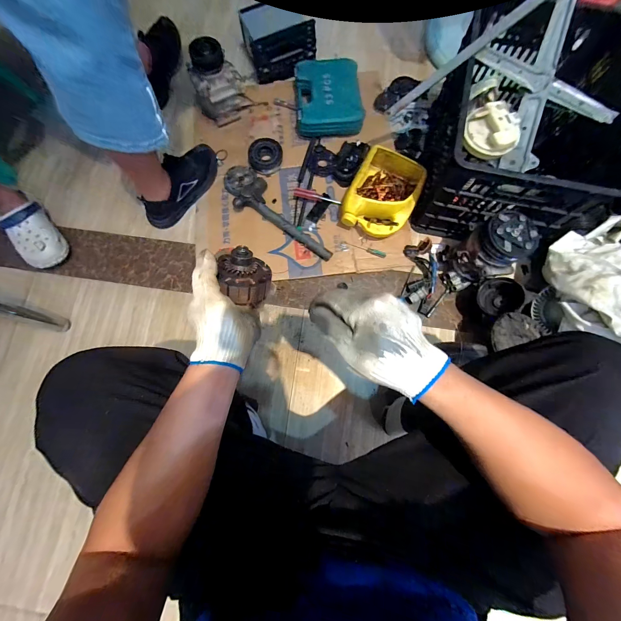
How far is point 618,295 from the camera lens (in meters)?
0.585

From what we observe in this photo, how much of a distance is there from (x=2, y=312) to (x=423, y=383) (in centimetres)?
116.4

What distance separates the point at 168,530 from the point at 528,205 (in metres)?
0.866

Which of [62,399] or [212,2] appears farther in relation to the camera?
[212,2]

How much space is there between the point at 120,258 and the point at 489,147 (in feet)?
3.307

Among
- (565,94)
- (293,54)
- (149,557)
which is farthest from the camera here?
(293,54)

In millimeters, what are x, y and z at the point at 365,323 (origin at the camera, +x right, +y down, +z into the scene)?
(51, 12, 261)

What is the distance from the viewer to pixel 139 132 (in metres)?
0.556

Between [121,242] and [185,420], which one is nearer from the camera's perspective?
[185,420]

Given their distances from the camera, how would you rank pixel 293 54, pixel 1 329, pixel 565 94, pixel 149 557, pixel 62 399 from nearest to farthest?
pixel 149 557, pixel 62 399, pixel 565 94, pixel 1 329, pixel 293 54

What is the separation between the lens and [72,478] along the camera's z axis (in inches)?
13.15

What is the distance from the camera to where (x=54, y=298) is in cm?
82.7

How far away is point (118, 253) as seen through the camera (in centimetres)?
85.4

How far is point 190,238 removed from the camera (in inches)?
33.99

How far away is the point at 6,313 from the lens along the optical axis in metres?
0.832

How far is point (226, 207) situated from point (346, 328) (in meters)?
0.743

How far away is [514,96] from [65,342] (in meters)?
1.293

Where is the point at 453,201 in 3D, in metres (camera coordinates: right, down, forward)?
(0.354, -0.271, 0.700)

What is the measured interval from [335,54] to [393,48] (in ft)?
0.683

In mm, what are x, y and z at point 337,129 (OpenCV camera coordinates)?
(86, -567, 884)

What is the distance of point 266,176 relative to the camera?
883mm

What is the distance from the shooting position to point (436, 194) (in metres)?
0.700

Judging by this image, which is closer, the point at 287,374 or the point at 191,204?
the point at 287,374
